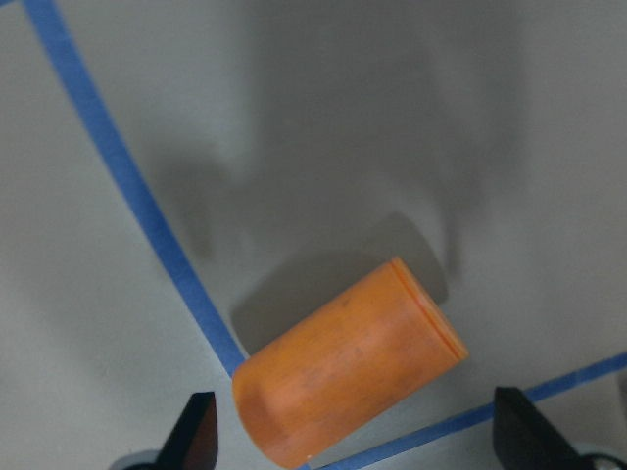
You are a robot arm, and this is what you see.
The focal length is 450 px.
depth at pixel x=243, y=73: 0.159 m
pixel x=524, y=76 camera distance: 0.168 m
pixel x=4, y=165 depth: 0.164 m
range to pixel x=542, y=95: 0.171 m
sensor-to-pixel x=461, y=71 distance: 0.166 m
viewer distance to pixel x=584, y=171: 0.184 m
